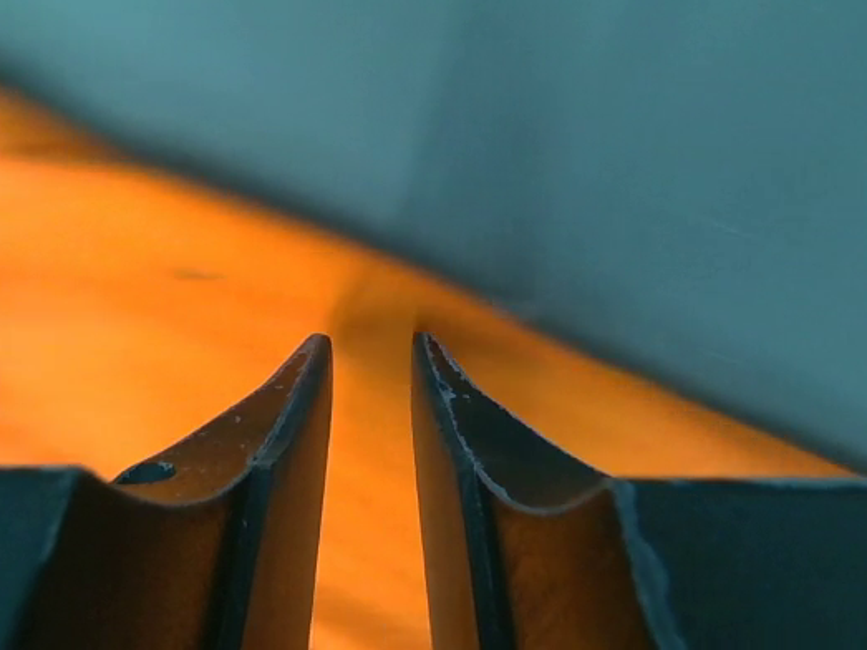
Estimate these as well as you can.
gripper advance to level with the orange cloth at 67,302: 0.021 meters
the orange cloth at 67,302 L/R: left
